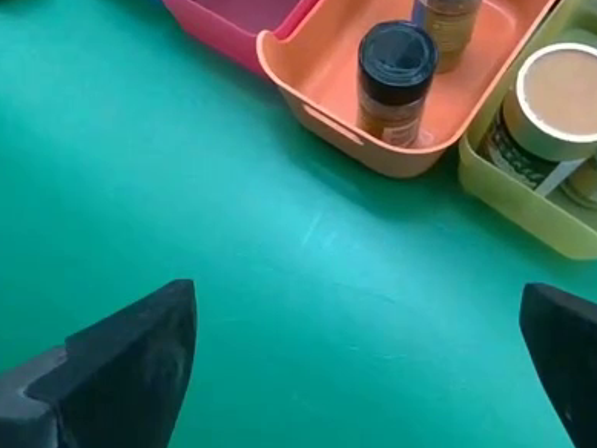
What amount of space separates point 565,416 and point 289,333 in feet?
0.845

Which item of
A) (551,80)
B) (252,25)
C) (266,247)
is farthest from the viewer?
(252,25)

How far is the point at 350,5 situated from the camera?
37.5 centimetres

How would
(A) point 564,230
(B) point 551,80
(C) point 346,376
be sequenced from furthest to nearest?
(C) point 346,376, (A) point 564,230, (B) point 551,80

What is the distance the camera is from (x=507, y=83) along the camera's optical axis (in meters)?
0.305

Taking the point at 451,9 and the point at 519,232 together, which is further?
the point at 519,232

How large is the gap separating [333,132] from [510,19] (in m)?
0.182

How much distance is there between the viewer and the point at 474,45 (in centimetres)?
37.6

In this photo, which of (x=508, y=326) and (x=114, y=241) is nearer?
(x=508, y=326)

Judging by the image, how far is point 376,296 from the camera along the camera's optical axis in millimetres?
338

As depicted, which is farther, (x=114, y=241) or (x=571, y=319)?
(x=114, y=241)

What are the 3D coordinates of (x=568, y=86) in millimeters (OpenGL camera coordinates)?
(140, 71, -248)

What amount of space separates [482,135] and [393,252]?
0.098 meters

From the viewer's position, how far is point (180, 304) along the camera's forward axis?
0.305ft

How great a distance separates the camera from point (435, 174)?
14.09 inches

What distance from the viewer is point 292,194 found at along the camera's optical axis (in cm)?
36.7

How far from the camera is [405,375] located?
0.321 metres

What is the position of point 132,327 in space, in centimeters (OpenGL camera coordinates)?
(-2.6, -1.6, -8.0)

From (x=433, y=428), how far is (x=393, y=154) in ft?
0.571

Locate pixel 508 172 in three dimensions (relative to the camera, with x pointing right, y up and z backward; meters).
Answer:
(0.127, 0.031, -0.292)

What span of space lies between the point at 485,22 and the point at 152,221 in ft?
0.985

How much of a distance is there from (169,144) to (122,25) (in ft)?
0.423

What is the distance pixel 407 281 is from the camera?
339mm
